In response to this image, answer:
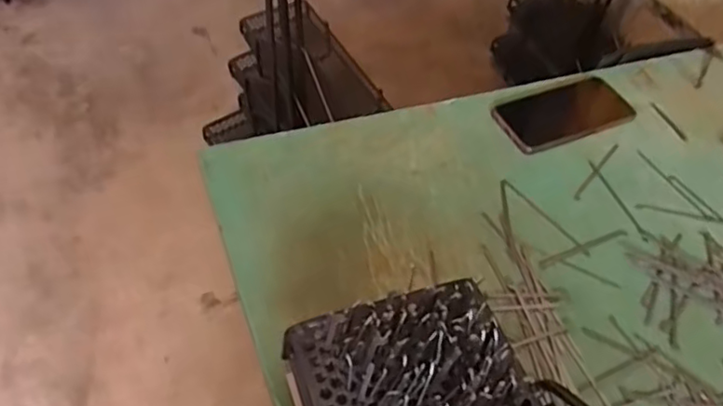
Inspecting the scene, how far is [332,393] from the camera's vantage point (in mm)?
409

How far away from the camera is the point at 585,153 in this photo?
28.06 inches

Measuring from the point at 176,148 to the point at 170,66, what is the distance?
26.9cm

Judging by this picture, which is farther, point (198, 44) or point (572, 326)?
point (198, 44)

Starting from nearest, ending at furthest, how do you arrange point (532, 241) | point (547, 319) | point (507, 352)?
point (507, 352), point (547, 319), point (532, 241)

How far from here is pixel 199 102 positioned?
5.271ft

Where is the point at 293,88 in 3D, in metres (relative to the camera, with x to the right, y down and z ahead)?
(-0.116, -0.193, 1.070)

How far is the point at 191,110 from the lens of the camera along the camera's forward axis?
5.256 ft

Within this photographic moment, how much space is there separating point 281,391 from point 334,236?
16.3 centimetres

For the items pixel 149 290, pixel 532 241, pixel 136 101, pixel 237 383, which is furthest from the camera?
pixel 136 101

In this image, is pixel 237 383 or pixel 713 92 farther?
pixel 237 383

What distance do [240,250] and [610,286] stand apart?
346 mm

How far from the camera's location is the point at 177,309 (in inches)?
49.02

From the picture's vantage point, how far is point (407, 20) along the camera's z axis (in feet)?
6.46

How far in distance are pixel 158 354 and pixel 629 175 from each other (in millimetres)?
890

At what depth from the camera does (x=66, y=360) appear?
1138 mm

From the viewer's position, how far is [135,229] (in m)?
1.36

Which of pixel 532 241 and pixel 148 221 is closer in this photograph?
pixel 532 241

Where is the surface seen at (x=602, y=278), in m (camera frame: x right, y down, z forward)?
(0.229, 0.072, 0.602)

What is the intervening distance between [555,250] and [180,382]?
2.498 ft

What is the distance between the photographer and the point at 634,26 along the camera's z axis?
1.53m

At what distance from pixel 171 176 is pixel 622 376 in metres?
1.17

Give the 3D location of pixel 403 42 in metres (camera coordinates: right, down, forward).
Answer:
(0.132, -0.502, 1.980)
